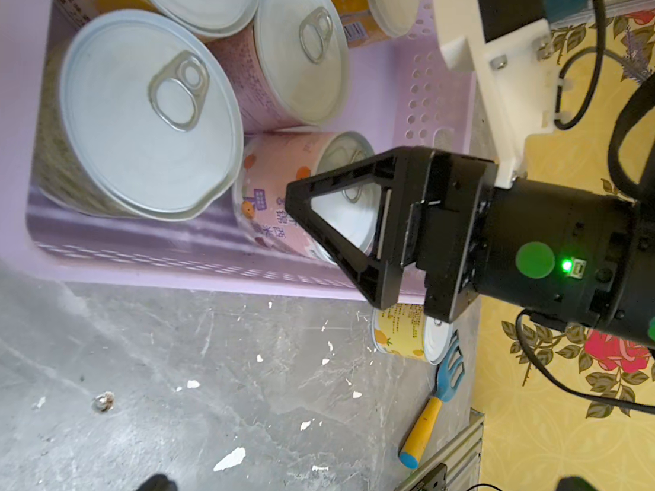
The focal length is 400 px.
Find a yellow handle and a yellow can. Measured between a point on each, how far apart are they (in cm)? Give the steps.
Yellow handle: pixel (414, 445), depth ≈ 50.6 cm
Yellow can: pixel (414, 337), depth ≈ 39.8 cm
Offset across the image ≈ 14.7 cm
Depth offset = 50.6 - 39.8 = 10.8 cm
Distance = sqrt(offset across the image^2 + depth offset^2) = sqrt(14.7^2 + 10.8^2) = 18.2 cm
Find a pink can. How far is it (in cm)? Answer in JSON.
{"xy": [284, 60], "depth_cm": 21.5}
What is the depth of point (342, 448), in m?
0.40
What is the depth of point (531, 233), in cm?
17.1
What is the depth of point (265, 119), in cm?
22.8
